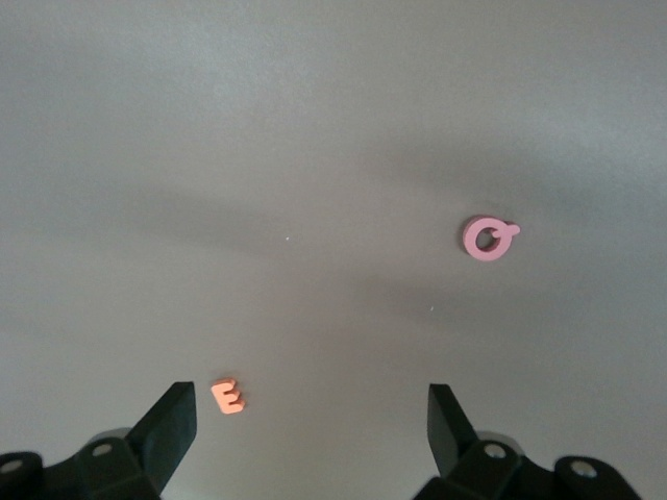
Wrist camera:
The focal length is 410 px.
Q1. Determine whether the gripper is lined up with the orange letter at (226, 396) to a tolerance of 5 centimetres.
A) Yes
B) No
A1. B) No

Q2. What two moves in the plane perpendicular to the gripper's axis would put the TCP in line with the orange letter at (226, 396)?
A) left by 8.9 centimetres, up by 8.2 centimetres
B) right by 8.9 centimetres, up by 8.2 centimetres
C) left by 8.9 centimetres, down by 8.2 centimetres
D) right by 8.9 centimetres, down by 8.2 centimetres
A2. C) left by 8.9 centimetres, down by 8.2 centimetres

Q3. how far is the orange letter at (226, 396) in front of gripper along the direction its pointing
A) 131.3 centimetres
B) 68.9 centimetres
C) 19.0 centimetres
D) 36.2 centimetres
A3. C) 19.0 centimetres

